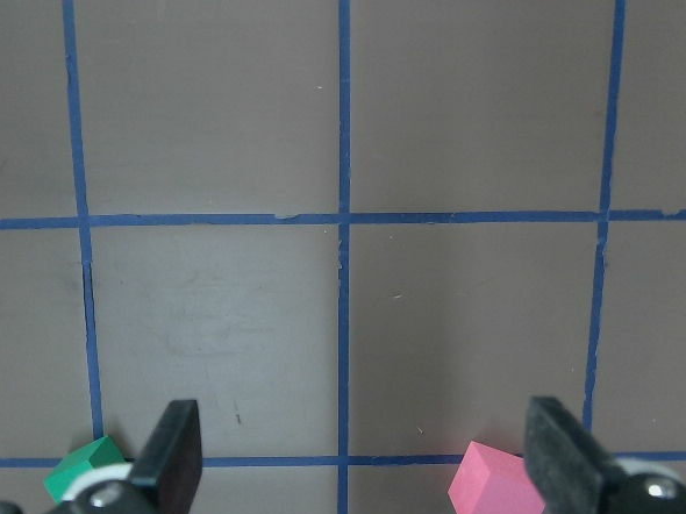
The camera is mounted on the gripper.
**Question:** How far to go forward till I'm level with the green cube at (98, 454), in centimetres? Format: JSON
**Answer:** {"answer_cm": 30.1}

**Question:** I'm teleoperating. How do I nudge the gripper in its own frame to get to the pink cube at (498, 505), in centimetres? Format: JSON Count right and down and forward as positive.
**Answer:** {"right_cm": 13.4, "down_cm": 22.0, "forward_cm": 27.6}

**Question:** Shift the hand to face the green cube at (98, 454): how much over and up or down, in centimetres? Format: JSON Positive means right and down.
**Answer:** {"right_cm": -22.5, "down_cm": 19.0}

